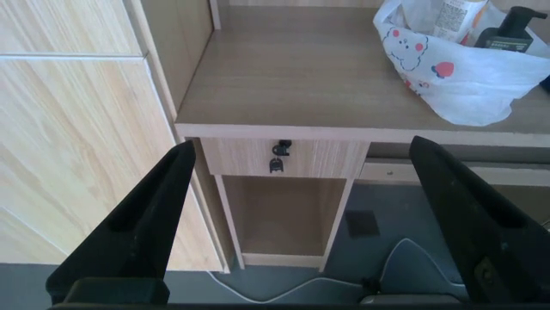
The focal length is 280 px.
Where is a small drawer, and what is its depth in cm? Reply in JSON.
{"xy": [321, 158], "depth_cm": 51.2}
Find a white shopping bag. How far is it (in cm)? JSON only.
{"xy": [468, 80], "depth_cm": 40.3}
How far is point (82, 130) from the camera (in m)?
0.464
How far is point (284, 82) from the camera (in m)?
0.516
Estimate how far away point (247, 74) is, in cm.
53.4
